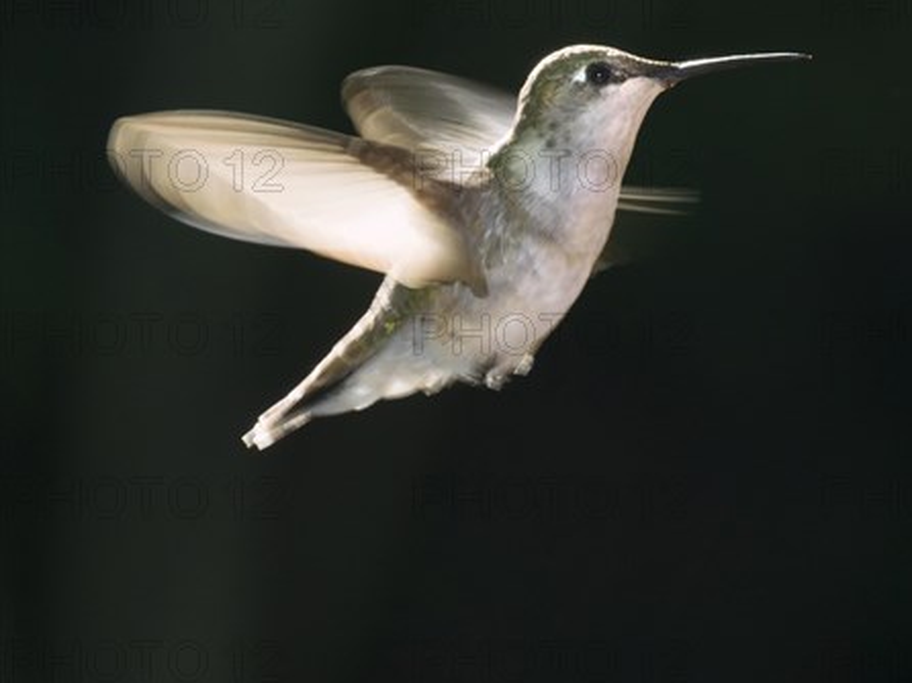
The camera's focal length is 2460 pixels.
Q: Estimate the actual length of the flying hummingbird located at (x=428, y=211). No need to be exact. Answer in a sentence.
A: My estimate is 3 inches.
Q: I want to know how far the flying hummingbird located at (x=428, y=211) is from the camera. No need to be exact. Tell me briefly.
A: 12 inches or so.
